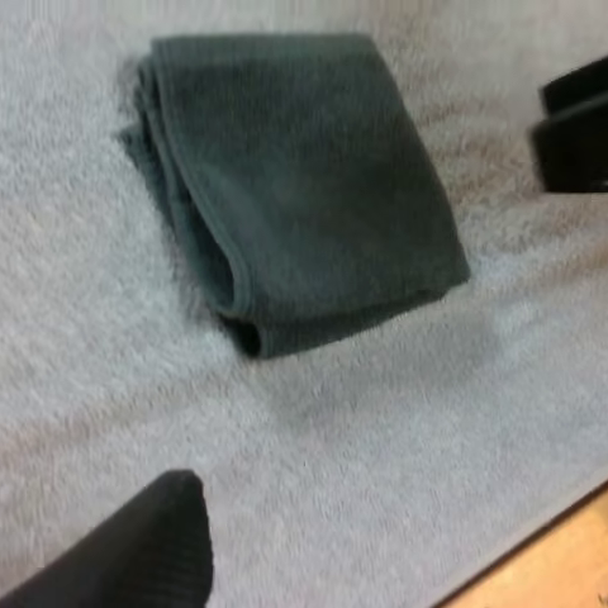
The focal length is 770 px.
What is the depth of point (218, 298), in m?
0.347
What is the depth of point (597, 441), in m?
0.474
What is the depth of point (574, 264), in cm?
50.0
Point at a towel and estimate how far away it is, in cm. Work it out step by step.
Position in the image: (278, 151)
Edges: (223, 35), (358, 330)
Span in the image = √((358 - 223)² + (330 - 35)²) = 324 px
Physical span ≈ 15.2 cm
Depth = focal length · physical span / span in the image = 770 · 15.2 / 324 = 36.1 cm
